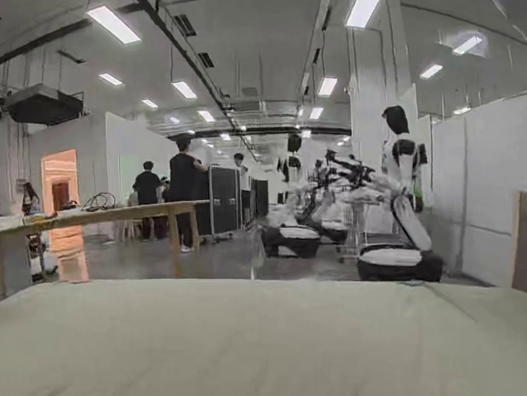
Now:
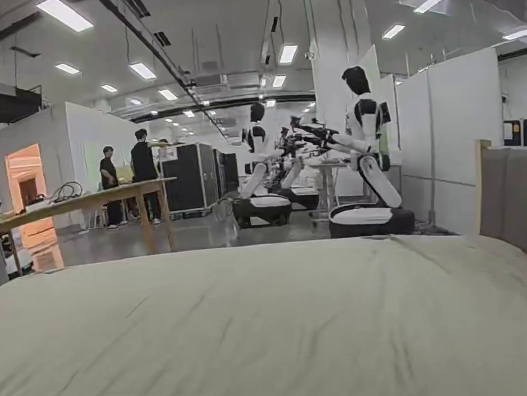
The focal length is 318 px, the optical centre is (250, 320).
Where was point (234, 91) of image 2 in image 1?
[271, 119]
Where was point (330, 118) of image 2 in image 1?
[366, 154]
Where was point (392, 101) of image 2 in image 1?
[428, 142]
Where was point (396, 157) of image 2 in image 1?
[428, 199]
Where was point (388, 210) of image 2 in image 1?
[418, 253]
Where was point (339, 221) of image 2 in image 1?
[369, 259]
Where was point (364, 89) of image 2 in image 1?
[403, 129]
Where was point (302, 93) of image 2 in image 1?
[339, 126]
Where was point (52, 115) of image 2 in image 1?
[92, 123]
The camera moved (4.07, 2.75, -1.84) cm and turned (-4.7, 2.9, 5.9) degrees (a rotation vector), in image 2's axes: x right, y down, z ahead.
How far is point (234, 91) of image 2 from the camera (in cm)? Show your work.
In image 1: (271, 119)
Lens distortion: too large to triangulate
Estimated depth ≈ 696.4 cm
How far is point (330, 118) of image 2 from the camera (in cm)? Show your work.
In image 1: (366, 154)
Lens distortion: too large to triangulate
Estimated depth ≈ 481.9 cm
